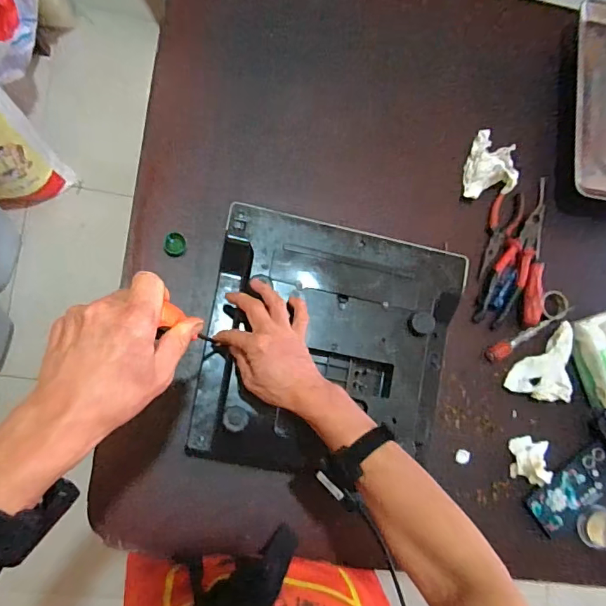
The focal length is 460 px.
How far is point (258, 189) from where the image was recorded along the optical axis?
746 millimetres

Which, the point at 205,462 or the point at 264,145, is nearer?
the point at 205,462

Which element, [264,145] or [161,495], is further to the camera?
[264,145]

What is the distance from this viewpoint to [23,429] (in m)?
0.291

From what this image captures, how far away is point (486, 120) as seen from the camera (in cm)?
83.8

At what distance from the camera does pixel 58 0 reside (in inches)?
56.09

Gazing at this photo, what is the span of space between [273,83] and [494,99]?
37.1 centimetres

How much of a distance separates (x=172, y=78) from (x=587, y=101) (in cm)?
64.5

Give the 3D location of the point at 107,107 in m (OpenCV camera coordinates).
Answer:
(-0.592, -0.568, 1.486)

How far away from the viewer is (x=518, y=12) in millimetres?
894

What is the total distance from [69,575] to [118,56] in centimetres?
153.9

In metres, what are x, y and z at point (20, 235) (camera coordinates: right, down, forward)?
(-0.803, -0.177, 1.330)

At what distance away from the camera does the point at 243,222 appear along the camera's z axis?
62.6 centimetres

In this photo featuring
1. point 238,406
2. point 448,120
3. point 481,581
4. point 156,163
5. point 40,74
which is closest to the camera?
point 481,581

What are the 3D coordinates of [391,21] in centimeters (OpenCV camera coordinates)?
(14.3, -45.4, 86.2)

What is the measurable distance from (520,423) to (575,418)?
0.291ft

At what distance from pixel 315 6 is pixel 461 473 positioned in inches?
29.92

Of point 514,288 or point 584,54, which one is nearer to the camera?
point 514,288

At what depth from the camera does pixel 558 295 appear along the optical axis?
0.773 meters

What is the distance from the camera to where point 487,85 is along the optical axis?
85.4cm

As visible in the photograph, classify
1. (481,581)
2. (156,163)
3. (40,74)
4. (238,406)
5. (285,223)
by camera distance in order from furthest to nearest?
(40,74) > (156,163) > (285,223) > (238,406) > (481,581)

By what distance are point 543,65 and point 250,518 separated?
2.860 feet

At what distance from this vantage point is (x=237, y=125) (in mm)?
756
